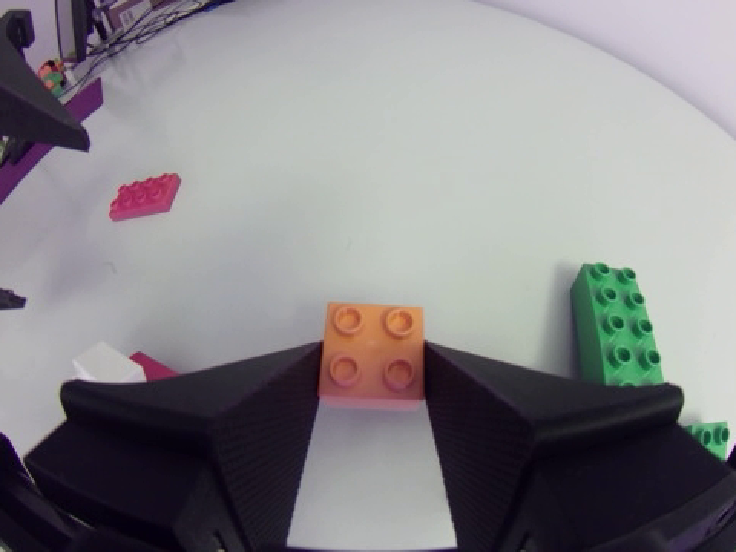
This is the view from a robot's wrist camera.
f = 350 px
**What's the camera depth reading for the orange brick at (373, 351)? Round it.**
About 10 cm from the camera.

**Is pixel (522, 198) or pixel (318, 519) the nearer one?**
I'd say pixel (318, 519).

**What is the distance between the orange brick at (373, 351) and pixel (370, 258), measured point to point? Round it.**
About 9 cm.

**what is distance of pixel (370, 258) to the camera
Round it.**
It's roughly 18 cm from the lens.

